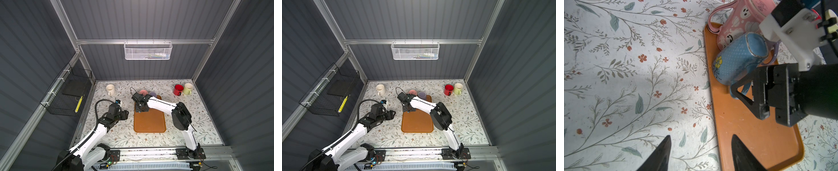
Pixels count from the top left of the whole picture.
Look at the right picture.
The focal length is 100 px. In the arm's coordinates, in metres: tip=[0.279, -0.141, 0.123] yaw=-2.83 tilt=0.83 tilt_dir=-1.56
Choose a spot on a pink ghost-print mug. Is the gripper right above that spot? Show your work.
Pink ghost-print mug: at (739, 22)
Where the gripper would land: (683, 130)
Offset right in the picture ≈ 0.090 m
Offset up in the picture ≈ 0.196 m
Picture right, in the arm's axes = (cos(yaw), sin(yaw)) = (cos(-2.83), sin(-2.83)) = (-0.952, -0.307)
Picture up, in the arm's axes = (-sin(yaw), cos(yaw)) = (0.307, -0.952)
Move = offset right · picture right + offset up · picture up = 0.090 · (-0.952, -0.307) + 0.196 · (0.307, -0.952) = (-0.026, -0.214) m
Goal = tip + move = (0.279, -0.141) + (-0.026, -0.214) = (0.253, -0.355) m
Length of the move = √((-0.026)² + (-0.214)²) = 0.216 m
Lined up (within 0.02 m)? 0.216 ≥ 0.02, so no
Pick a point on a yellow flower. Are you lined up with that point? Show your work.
Yellow flower: at (718, 62)
Where the gripper would land: (683, 130)
Offset right in the picture ≈ 0.066 m
Offset up in the picture ≈ 0.133 m
Picture right, in the arm's axes = (cos(yaw), sin(yaw)) = (cos(-2.83), sin(-2.83)) = (-0.952, -0.307)
Picture up, in the arm's axes = (-sin(yaw), cos(yaw)) = (0.307, -0.952)
Move = offset right · picture right + offset up · picture up = 0.066 · (-0.952, -0.307) + 0.133 · (0.307, -0.952) = (-0.022, -0.147) m
Goal = tip + move = (0.279, -0.141) + (-0.022, -0.147) = (0.257, -0.288) m
Length of the move = √((-0.022)² + (-0.147)²) = 0.149 m
Lined up (within 0.02 m)? 0.149 ≥ 0.02, so no
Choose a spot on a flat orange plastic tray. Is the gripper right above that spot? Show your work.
Flat orange plastic tray: at (757, 140)
Where the gripper would land: (683, 130)
Offset right in the picture ≈ 0.185 m
Offset up in the picture ≈ -0.029 m
Picture right, in the arm's axes = (cos(yaw), sin(yaw)) = (cos(-2.83), sin(-2.83)) = (-0.952, -0.307)
Picture up, in the arm's axes = (-sin(yaw), cos(yaw)) = (0.307, -0.952)
Move = offset right · picture right + offset up · picture up = 0.185 · (-0.952, -0.307) + (-0.029) · (0.307, -0.952) = (-0.185, -0.029) m
Goal = tip + move = (0.279, -0.141) + (-0.185, -0.029) = (0.094, -0.170) m
Length of the move = √((-0.185)² + (-0.029)²) = 0.187 m
Lined up (within 0.02 m)? 0.187 ≥ 0.02, so no
